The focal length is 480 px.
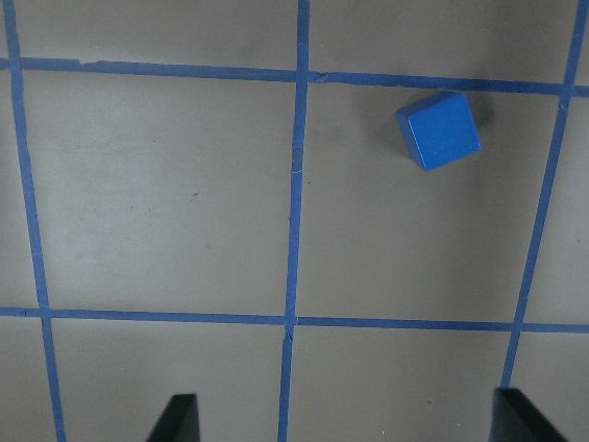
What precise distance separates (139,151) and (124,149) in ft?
0.042

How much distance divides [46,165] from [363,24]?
0.307 m

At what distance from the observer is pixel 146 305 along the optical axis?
0.487m

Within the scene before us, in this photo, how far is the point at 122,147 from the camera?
0.440m

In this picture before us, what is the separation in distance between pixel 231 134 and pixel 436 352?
0.306m

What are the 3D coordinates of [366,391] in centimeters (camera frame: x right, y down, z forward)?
(7.8, 18.4, 51.9)

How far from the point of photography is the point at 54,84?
424 mm

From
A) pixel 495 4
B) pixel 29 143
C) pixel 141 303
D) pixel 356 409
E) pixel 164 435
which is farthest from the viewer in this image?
pixel 356 409

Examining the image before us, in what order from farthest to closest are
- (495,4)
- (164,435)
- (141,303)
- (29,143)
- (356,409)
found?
(356,409) > (141,303) > (29,143) > (495,4) > (164,435)

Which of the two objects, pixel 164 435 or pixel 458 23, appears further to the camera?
pixel 458 23

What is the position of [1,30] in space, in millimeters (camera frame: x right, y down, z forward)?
(-245, -159, 411)

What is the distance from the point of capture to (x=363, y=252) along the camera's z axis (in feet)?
1.546

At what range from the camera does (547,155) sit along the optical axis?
1.455 ft

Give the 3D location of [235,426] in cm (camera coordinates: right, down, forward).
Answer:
(-6.5, 22.6, 53.2)

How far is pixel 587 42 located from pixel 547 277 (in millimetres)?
222

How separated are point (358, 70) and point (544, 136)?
0.597 feet

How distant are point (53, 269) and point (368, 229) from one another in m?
0.307

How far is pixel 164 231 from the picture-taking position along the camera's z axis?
46.3 cm

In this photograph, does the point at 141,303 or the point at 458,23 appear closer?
the point at 458,23

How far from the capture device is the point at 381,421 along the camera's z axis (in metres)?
0.531

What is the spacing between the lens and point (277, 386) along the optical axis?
0.516 meters

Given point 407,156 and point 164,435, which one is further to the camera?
point 407,156

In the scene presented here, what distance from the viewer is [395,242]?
468 mm
